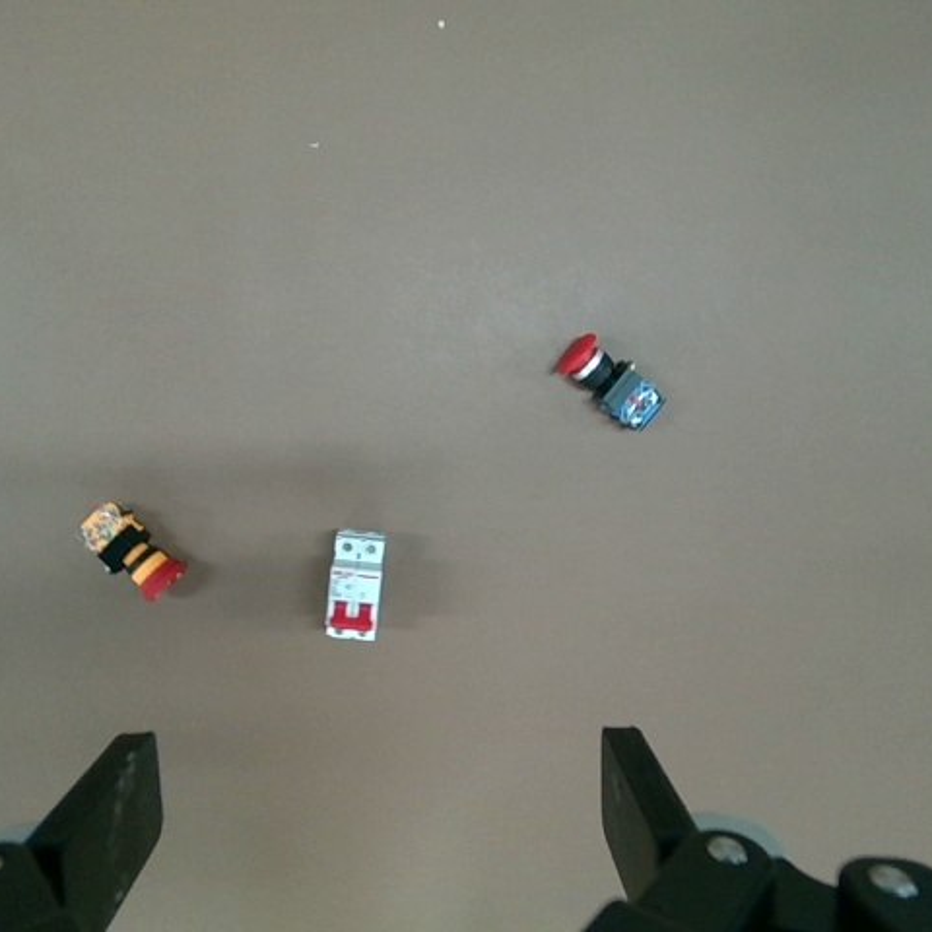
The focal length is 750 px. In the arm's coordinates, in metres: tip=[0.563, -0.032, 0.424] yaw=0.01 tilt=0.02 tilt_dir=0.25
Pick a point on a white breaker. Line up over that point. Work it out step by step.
White breaker: pixel (354, 597)
Going straight down, the gripper lands at: (399, 484)
Error right in the image ≈ -0.033 m
Error up in the image ≈ -0.072 m
Image right, in the arm's axes = (cos(yaw), sin(yaw)) = (cos(0.01), sin(0.01)) = (1.000, 0.010)
Image up, in the arm's axes = (-sin(yaw), cos(yaw)) = (-0.010, 1.000)
Move = error right * image right + error up * image up = -0.033 * (1.000, 0.010) + (-0.072) * (-0.010, 1.000) = (-0.032, -0.072) m
New position = tip + move = (0.563, -0.032) + (-0.032, -0.072) = (0.531, -0.104) m
Length of the move = sqrt((-0.032)^2 + (-0.072)^2) = 0.079 m
Lined up to begin with (within 0.02 m)? 0.079 >= 0.02, so no
